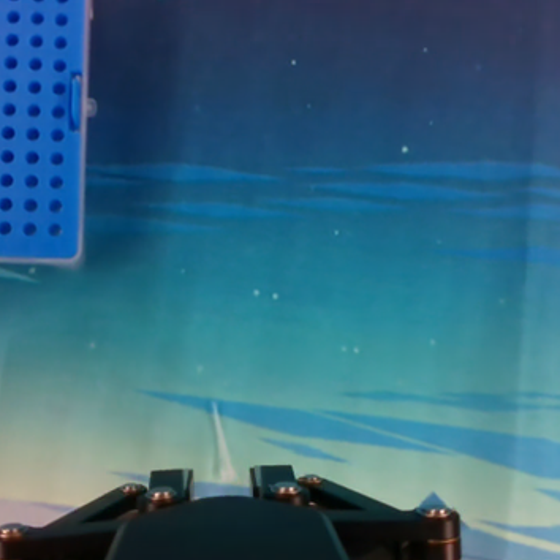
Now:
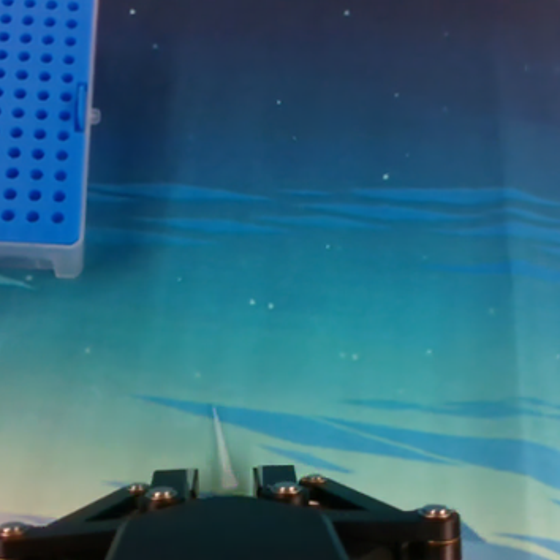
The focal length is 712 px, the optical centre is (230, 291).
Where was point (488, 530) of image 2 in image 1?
[471, 517]
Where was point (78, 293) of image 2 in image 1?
[81, 286]
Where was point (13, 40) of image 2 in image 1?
[0, 19]
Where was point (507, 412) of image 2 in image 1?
[504, 406]
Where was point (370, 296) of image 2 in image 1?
[377, 285]
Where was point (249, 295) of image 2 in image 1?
[253, 285]
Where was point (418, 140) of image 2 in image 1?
[443, 105]
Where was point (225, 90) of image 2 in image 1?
[234, 51]
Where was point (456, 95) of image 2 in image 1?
[490, 49]
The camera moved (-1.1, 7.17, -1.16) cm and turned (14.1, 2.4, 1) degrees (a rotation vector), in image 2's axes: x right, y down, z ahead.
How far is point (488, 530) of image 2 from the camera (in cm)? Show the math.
In image 1: (471, 517)
Lens distortion: small
Without the rotation = (471, 517) rotated by (-14.1, -2.4, -1) degrees = (470, 721)
Parallax in y = 721 - 530 = 191 px
Pixels from centre = 721 - 291 = 430 px
Depth = (focal length * move down - pixels from centre * move ahead) / parallax = (712 * 7.17 - 430 * (-1.16)) / 191 = (5105.04 - (-498.8)) / 191 = 5603.84 / 191 = 29.3 cm
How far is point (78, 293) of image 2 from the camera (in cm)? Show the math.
In image 1: (81, 286)
Lens distortion: small
Without the rotation = (81, 286) rotated by (-14.1, -2.4, -1) degrees = (46, 468)
Parallax in y = 468 - 293 = 175 px
Pixels from centre = 468 - 291 = 177 px
Depth = (focal length * move down - pixels from centre * move ahead) / parallax = (712 * 7.17 - 177 * (-1.16)) / 175 = (5105.04 - (-205.32)) / 175 = 5310.36 / 175 = 30.3 cm
